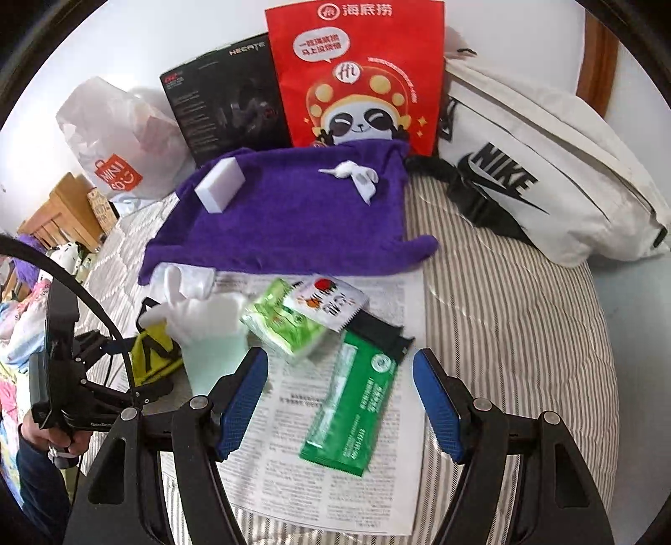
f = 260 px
Operator: Which is further into the scene, the green packet @ (x=352, y=403) or point (x=271, y=255)?
Robot: point (x=271, y=255)
Operator: How far is point (x=384, y=250) from where the picture was taken, in centimetres?
Robot: 24
Operator: the depth at the light-green tissue pack @ (x=285, y=327), in centimetres?
Robot: 22
Operator: Determine whether point (x=302, y=115) is located at a distance greater than 14 centimetres from the camera.
Robot: Yes.
Operator: which of point (x=524, y=291) and point (x=447, y=209) does the camera see from farther away
Robot: point (x=447, y=209)
Operator: depth check: point (x=358, y=181) beyond point (x=279, y=368)?
Robot: Yes.
Operator: Measure how far the light-green tissue pack @ (x=285, y=327) and the green packet @ (x=352, y=403) are from each other. Report lengths in centimetres.
Robot: 9
